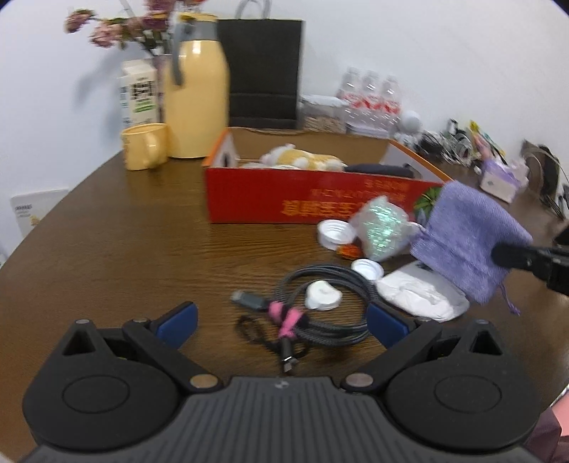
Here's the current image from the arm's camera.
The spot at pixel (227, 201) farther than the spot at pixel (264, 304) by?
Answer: It's 9.8 cm farther away.
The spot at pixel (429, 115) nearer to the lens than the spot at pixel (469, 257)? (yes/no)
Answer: no
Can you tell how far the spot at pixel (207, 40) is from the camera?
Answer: Somewhere near 40.2 cm.
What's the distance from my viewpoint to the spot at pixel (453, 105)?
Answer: About 70.7 cm.
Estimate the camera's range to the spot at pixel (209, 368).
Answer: About 16.4 cm from the camera.
